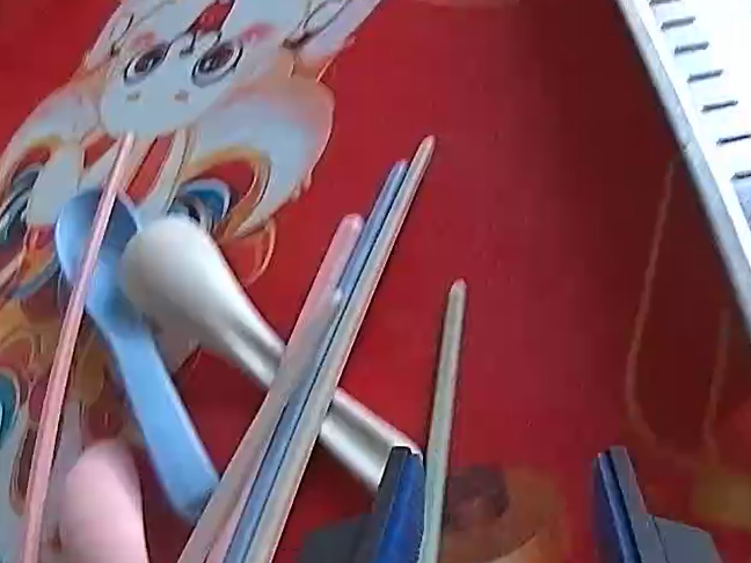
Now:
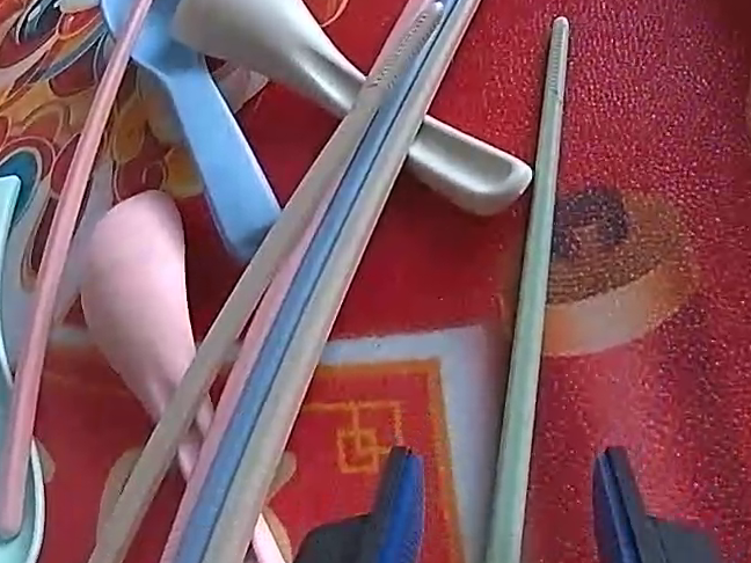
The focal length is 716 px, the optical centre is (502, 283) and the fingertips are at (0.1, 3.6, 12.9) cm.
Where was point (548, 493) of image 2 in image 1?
out of view
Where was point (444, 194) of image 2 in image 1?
[350, 472]
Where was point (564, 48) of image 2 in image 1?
[460, 315]
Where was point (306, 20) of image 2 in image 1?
[230, 286]
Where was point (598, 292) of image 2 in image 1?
[480, 562]
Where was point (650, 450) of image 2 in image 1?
out of view
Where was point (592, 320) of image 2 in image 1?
out of view
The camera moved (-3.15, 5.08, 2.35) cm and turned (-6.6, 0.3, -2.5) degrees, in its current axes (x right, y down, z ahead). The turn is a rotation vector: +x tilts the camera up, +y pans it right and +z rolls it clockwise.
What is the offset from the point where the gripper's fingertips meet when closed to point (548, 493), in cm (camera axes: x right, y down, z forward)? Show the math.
In image 1: out of view, so can't triangulate
Depth ≈ 14.6 cm
Right of the camera = (x - centre x) × depth / focal length = (548 - 502) × 14.6 / 716 = 0.9 cm
Down from the camera = (y - centre y) × depth / focal length = (493 - 283) × 14.6 / 716 = 4.3 cm
Offset = (right, down, depth) - fingertips = (0.9, 4.3, 14.6) - (0.1, 3.6, 12.9) = (0.8, 0.7, 1.7) cm
Would closing now pinch that exact spot? maybe
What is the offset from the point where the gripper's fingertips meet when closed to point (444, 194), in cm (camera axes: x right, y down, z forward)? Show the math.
In image 1: (350, 472)
Lens distortion: small
Corrected for the turn = (350, 472) rotated by (6.6, -0.3, 2.5) degrees = (343, 380)
Disparity in y = 380 - 194 = 186 px
Pixels from centre = 380 - 283 = 97 px
Depth = (focal length × move down - pixels from centre × move ahead) / disparity = (716 × 5.08 - 97 × 2.35) / 186 = (3637.28 - 227.95) / 186 = 3409.33 / 186 = 18.3 cm
Right of the camera = (x - centre x) × depth / focal length = (444 - 502) × 18.3 / 716 = -1.5 cm
Down from the camera = (y - centre y) × depth / focal length = (194 - 283) × 18.3 / 716 = -2.3 cm
Offset = (right, down, depth) - fingertips = (-1.5, -2.3, 18.3) - (0.1, 3.6, 12.9) = (-1.6, -5.9, 5.4) cm
Would closing now pinch that exact spot? no
